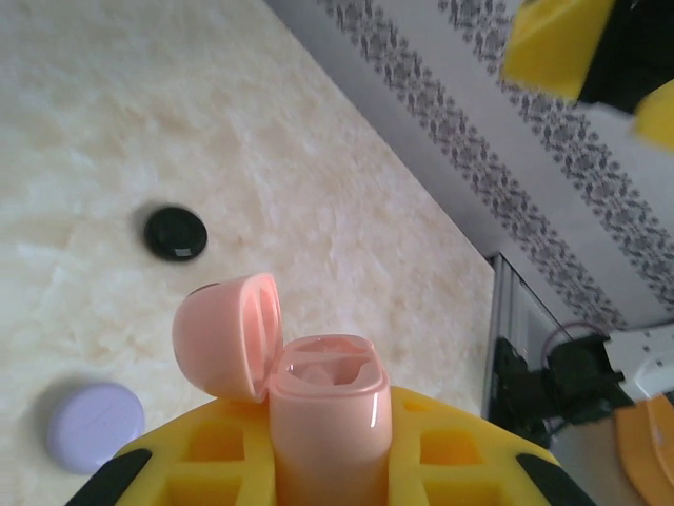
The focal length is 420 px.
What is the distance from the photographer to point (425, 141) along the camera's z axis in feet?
2.369

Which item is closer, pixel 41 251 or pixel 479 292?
pixel 41 251

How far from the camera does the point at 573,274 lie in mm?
759

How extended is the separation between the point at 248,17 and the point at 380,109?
262 mm

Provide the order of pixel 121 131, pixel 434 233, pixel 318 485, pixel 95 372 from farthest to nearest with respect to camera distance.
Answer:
pixel 434 233 > pixel 121 131 > pixel 95 372 > pixel 318 485

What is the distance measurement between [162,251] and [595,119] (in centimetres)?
63.4

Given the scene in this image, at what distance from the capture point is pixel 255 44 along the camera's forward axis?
1.804 feet

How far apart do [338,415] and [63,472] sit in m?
0.240

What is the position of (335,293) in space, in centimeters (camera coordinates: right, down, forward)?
(0.6, 3.9, 43.5)

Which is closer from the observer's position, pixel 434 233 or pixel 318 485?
pixel 318 485

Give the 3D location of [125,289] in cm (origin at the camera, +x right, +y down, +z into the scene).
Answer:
(-14.4, 2.3, 29.2)

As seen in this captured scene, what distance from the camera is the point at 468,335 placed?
0.575 metres

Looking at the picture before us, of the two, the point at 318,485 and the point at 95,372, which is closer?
the point at 318,485

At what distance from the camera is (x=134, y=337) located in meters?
0.281

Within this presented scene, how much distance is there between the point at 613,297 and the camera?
29.74 inches

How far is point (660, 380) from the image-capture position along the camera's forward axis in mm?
426

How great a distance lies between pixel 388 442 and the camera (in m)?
0.065

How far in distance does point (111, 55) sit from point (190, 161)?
121 mm

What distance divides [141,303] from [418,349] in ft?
1.033

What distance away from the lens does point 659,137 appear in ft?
0.441

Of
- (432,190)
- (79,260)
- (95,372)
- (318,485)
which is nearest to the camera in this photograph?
(318,485)

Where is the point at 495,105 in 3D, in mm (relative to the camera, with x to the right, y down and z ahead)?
(262, -238, 651)

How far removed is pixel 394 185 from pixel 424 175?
15.2 cm
